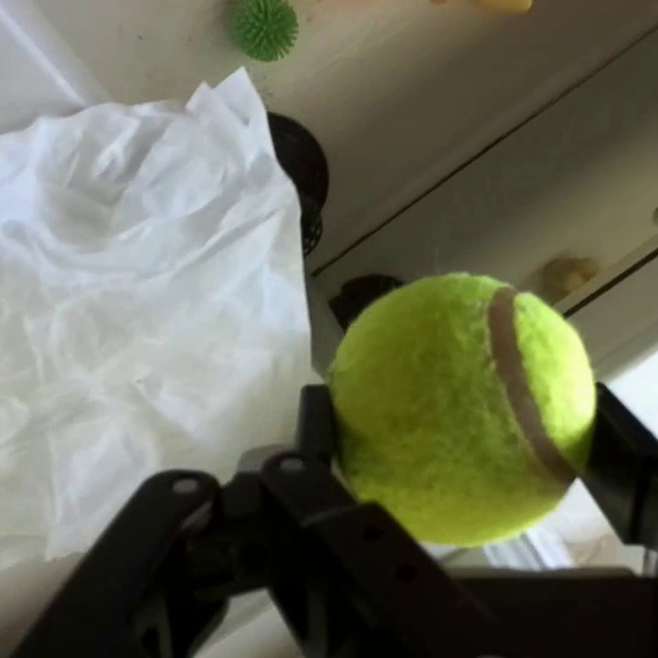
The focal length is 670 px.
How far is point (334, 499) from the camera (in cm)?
11.1
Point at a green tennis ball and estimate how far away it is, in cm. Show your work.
Position in the image: (461, 376)
Opposite edges: (445, 276), (484, 542)
Size in the image = √((484 - 445)² + (542 - 276)²) = 269 px
Actual size ≈ 5.8 cm
Depth = focal length × actual size / size in the image = 670 × 5.8 / 269 = 14.4 cm
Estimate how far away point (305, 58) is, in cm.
44.4
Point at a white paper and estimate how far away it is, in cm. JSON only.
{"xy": [26, 313], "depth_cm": 23.3}
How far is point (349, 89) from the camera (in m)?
0.462
